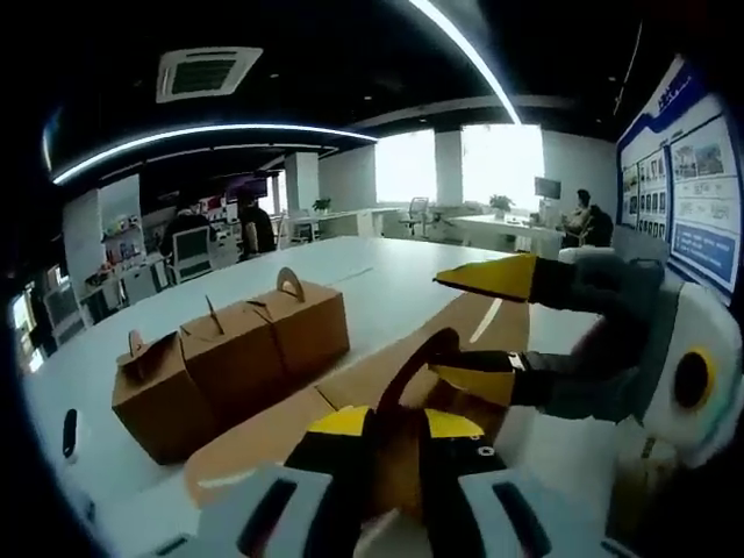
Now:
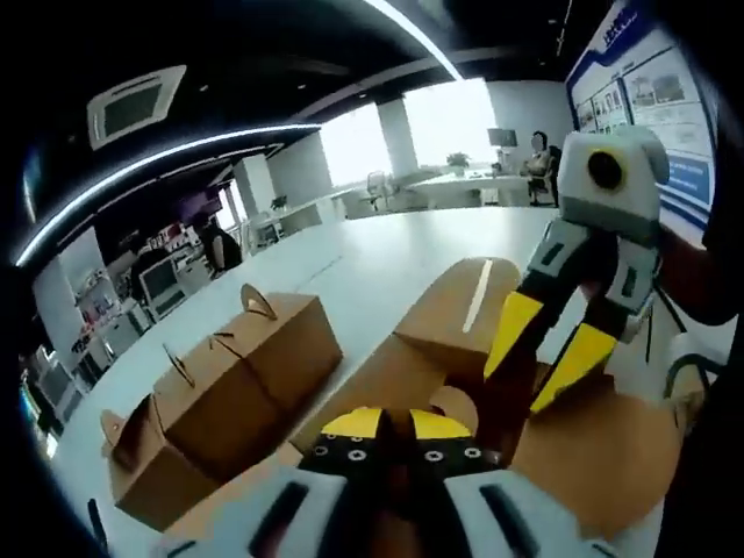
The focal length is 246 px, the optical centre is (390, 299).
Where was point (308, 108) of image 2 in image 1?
[368, 120]
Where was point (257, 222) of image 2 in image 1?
[296, 217]
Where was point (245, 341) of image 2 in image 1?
[275, 311]
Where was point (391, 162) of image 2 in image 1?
[437, 191]
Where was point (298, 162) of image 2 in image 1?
[348, 169]
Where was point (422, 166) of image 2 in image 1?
[466, 202]
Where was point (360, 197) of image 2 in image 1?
[401, 218]
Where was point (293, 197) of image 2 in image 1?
[336, 202]
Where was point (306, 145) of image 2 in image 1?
[359, 155]
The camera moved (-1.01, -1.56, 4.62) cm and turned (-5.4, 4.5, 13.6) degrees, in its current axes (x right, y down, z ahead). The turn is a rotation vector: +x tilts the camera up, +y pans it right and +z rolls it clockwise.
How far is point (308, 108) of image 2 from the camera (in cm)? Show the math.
Match in image 1: (368, 120)
Lens distortion: too large to triangulate
Depth by eye ≈ 314.7 cm
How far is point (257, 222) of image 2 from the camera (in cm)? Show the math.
Match in image 1: (296, 217)
Lens distortion: too large to triangulate
Depth by eye ≈ 372.9 cm
